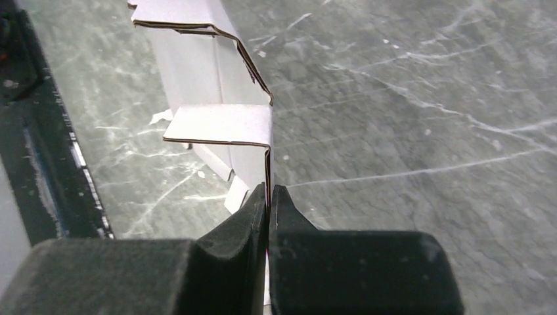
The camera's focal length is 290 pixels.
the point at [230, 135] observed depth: 95 mm
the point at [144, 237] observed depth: 320 mm
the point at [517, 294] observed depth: 227 mm
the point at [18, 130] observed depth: 377 mm
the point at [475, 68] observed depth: 246 mm
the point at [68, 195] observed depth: 350 mm
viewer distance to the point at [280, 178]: 283 mm
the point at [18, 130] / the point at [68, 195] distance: 124 mm
